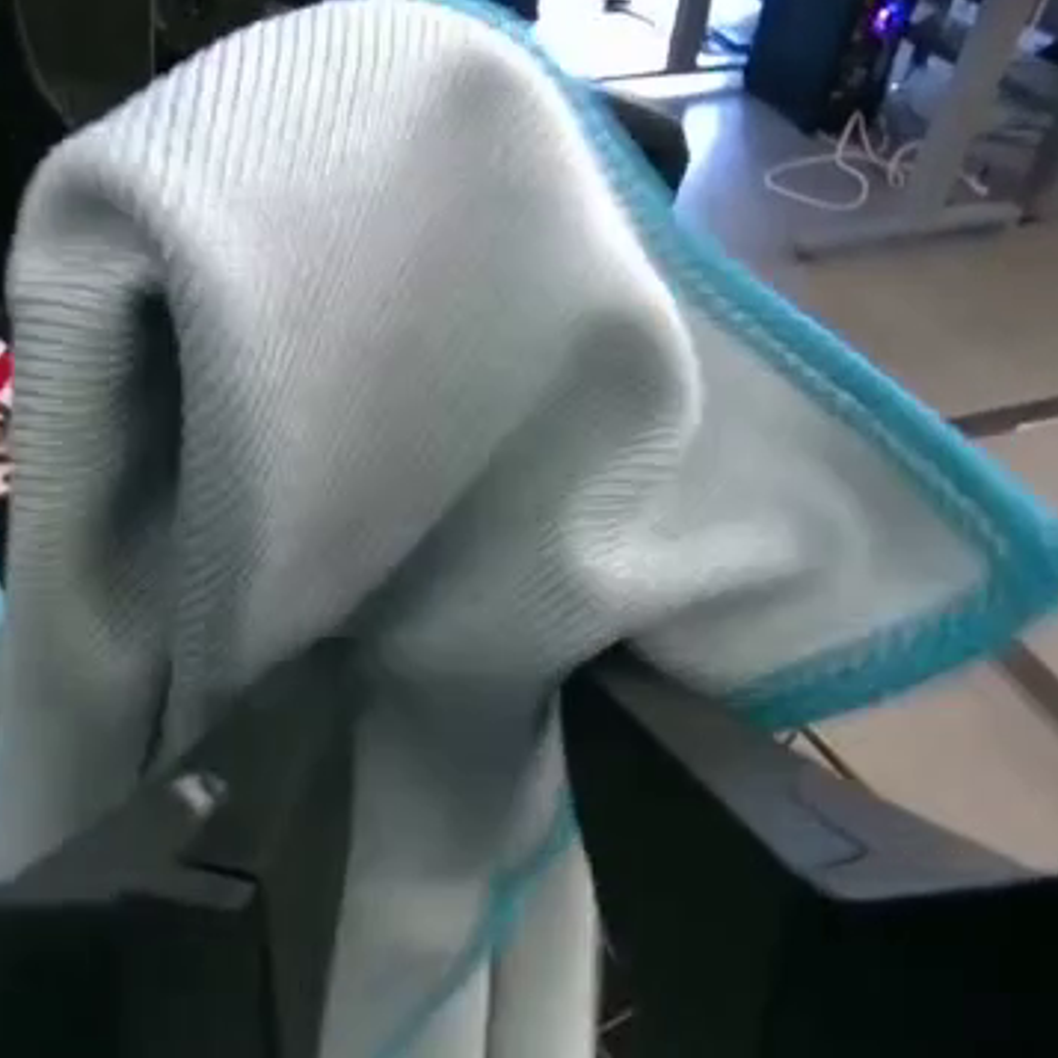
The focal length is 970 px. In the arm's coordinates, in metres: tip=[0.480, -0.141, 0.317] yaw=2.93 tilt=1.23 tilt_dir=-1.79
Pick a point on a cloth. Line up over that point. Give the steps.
Cloth: at (366, 413)
Spot straight below the gripper: (484, 689)
Gap right in the image ≈ -0.014 m
Gap up in the image ≈ 0.006 m
Image right, in the arm's axes = (cos(yaw), sin(yaw)) = (cos(2.93), sin(2.93)) = (-0.978, 0.210)
Image up, in the arm's axes = (-sin(yaw), cos(yaw)) = (-0.210, -0.978)
Move = gap right × image right + gap up × image up = -0.014 × (-0.978, 0.210) + 0.006 × (-0.210, -0.978) = (0.012, -0.009) m
Goal = tip + move = (0.480, -0.141) + (0.012, -0.009) = (0.492, -0.150) m
Length of the move = √(0.012² + (-0.009)²) = 0.015 m
Lined up to begin with (within 0.02 m)? 0.015 < 0.02, so yes
